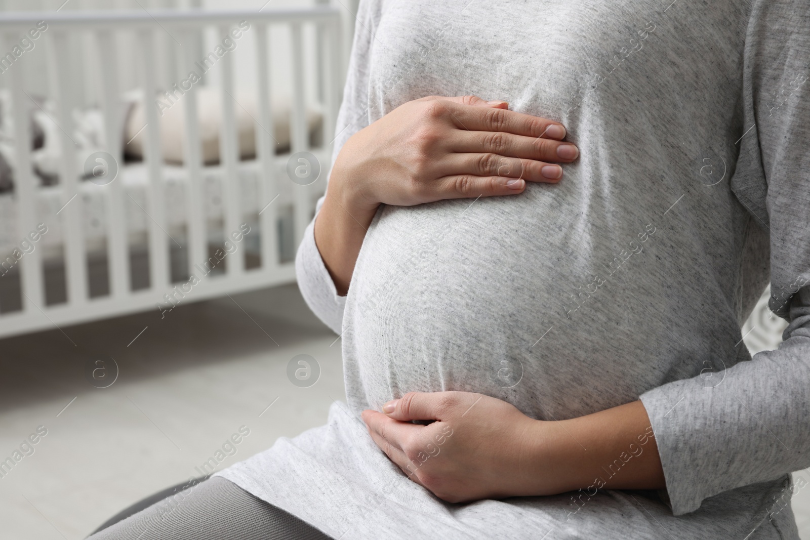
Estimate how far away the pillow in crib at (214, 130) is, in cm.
338.5
